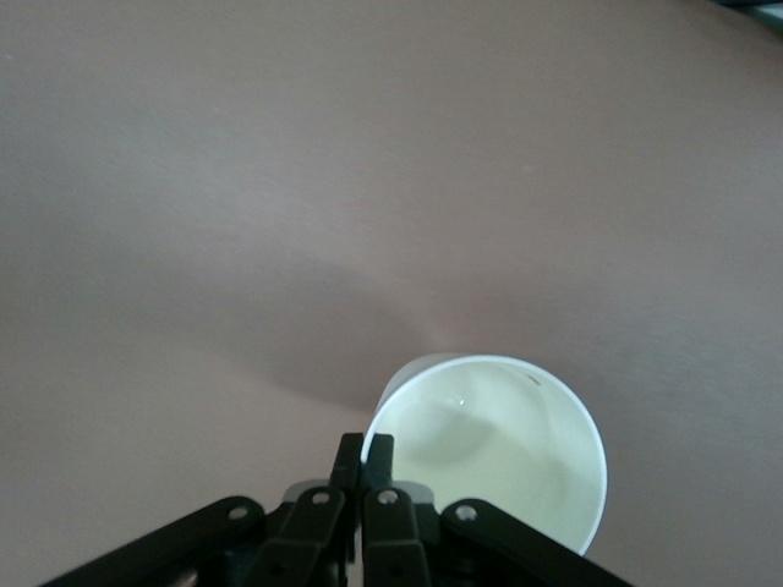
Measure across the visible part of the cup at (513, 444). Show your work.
Real span ≈ 7.8 cm
Endpoints: (378, 404), (606, 473)
Span in the image = √((606 − 378)² + (473 − 404)²) = 238 px
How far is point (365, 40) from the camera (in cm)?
26.0
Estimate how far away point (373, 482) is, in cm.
13.0
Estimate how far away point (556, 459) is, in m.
0.18
